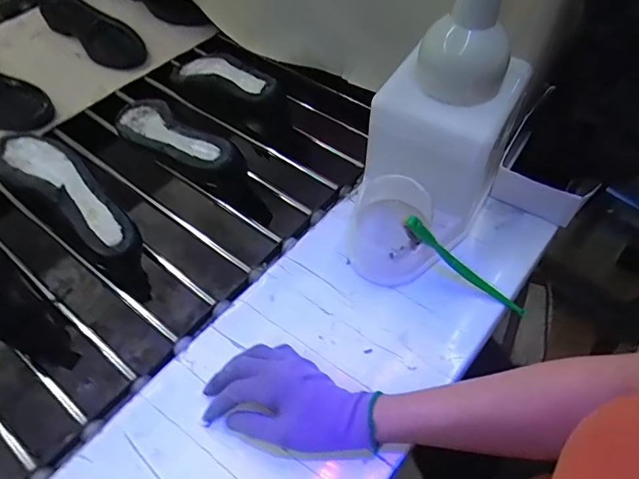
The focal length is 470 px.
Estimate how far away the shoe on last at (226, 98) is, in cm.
72.8
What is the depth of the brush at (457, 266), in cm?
51.5
